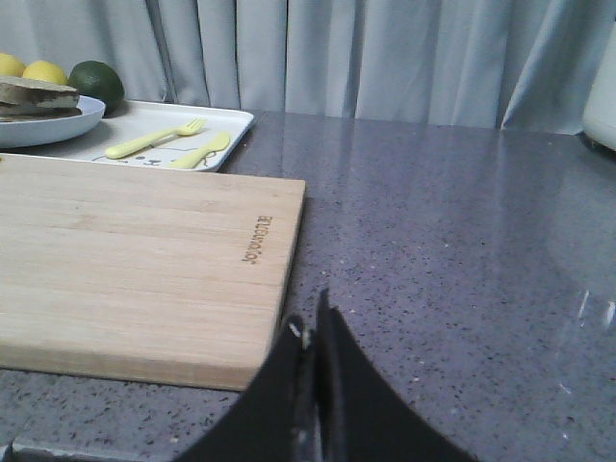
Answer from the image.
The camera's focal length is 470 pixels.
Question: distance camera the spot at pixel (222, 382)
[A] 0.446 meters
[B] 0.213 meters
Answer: [B] 0.213 meters

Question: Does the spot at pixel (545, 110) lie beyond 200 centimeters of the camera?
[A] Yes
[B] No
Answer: [B] No

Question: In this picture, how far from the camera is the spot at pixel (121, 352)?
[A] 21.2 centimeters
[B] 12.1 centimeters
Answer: [A] 21.2 centimeters

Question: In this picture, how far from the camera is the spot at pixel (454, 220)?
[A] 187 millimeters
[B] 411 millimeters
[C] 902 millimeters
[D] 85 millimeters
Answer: [B] 411 millimeters

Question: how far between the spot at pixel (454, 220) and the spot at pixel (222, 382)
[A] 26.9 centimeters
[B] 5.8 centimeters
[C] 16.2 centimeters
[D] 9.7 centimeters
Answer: [A] 26.9 centimeters

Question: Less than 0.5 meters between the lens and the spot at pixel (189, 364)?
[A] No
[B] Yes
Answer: [B] Yes

